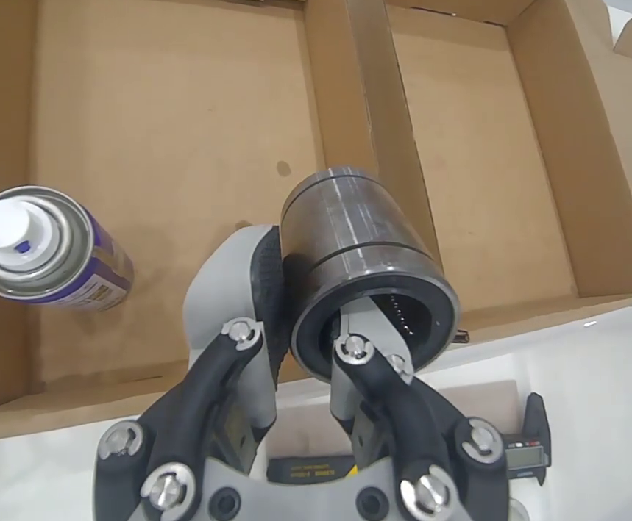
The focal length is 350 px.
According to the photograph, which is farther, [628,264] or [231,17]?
[628,264]

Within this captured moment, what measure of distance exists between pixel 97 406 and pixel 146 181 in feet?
0.477

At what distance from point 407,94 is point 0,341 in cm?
34.8

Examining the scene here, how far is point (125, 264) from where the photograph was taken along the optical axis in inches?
7.35

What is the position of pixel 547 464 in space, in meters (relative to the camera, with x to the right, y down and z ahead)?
(0.184, 0.162, 0.278)

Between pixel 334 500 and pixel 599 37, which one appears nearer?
pixel 334 500

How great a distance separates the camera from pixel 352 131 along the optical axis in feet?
0.772

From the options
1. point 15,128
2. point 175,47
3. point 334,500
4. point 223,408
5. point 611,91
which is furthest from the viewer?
point 611,91

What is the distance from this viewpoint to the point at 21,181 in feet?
0.640

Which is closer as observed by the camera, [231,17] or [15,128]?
[15,128]

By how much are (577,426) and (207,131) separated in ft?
1.331

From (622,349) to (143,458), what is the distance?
45.3 cm

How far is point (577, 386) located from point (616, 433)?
0.236ft

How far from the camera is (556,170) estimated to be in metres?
0.354

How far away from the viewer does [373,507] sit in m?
0.062

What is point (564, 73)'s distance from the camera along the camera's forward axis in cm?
33.6

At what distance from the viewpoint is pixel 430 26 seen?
347 mm

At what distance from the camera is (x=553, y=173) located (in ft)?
1.170

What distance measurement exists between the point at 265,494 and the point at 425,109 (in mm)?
337

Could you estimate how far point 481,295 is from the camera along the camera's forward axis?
12.04 inches

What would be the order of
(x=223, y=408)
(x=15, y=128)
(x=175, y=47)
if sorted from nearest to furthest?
1. (x=223, y=408)
2. (x=15, y=128)
3. (x=175, y=47)

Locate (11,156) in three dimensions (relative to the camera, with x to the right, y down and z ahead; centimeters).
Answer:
(-17.5, -6.0, 18.6)

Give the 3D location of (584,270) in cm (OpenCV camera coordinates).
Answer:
(25.7, 1.0, 33.8)
